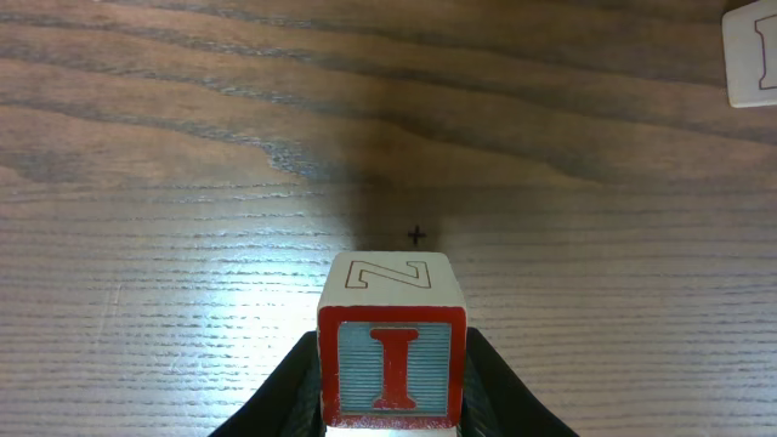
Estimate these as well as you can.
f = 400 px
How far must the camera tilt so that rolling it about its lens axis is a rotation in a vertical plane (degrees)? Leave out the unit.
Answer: 79
